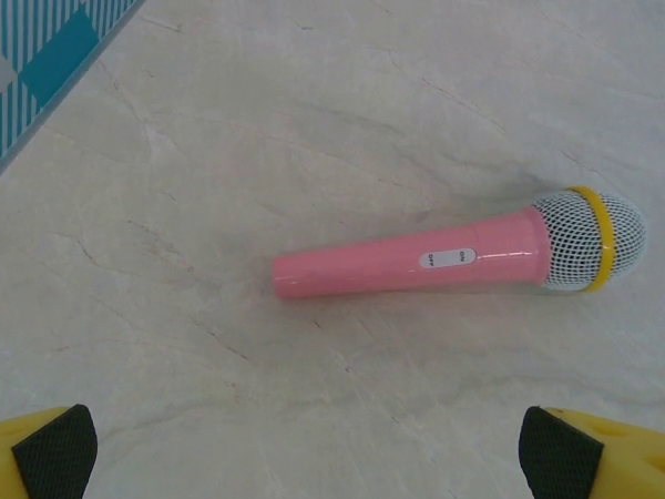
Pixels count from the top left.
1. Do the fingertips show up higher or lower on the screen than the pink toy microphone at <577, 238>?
lower
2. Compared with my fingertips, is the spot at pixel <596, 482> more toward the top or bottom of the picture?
bottom
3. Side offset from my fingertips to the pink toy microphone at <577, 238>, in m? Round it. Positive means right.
0.12
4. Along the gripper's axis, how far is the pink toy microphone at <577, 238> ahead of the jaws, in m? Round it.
0.11
